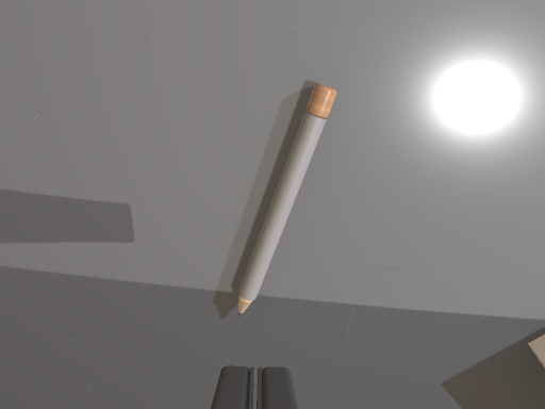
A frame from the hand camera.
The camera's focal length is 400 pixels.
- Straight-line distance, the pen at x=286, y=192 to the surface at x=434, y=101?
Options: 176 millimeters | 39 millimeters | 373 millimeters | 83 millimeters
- 83 millimeters
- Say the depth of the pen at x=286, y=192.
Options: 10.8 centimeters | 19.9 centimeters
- 19.9 centimeters
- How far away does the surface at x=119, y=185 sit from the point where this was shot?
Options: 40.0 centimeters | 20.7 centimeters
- 20.7 centimeters
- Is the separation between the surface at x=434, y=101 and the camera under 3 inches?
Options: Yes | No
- No
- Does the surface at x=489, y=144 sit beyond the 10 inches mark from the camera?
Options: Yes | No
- No
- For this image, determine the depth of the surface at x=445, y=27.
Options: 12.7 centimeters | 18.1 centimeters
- 18.1 centimeters
